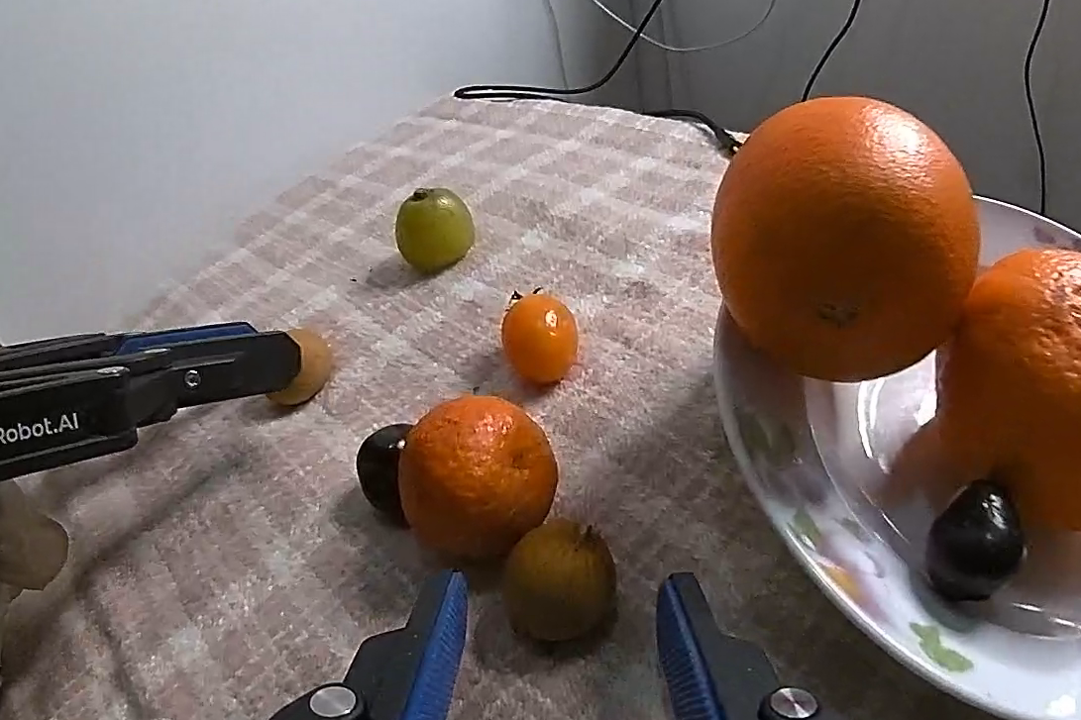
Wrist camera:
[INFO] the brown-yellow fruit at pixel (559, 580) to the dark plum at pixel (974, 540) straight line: 9 cm
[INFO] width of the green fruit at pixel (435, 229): 3 cm
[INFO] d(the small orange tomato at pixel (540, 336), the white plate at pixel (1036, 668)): 16 cm
